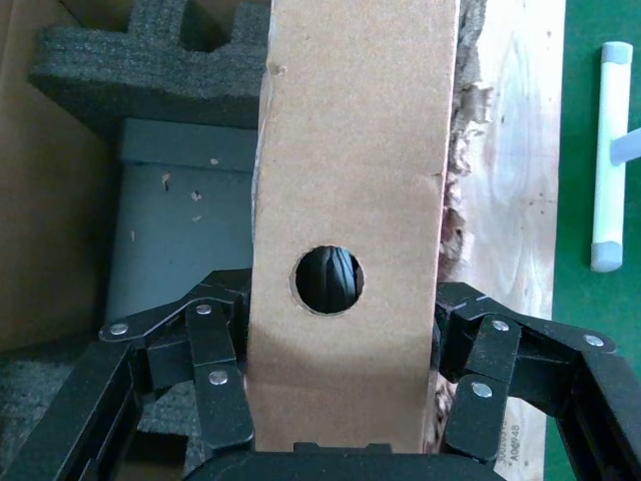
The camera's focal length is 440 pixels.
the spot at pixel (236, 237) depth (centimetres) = 43
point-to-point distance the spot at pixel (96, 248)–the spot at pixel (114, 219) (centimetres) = 4
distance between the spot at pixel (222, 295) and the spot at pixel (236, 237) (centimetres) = 31
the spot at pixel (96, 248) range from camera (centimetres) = 43
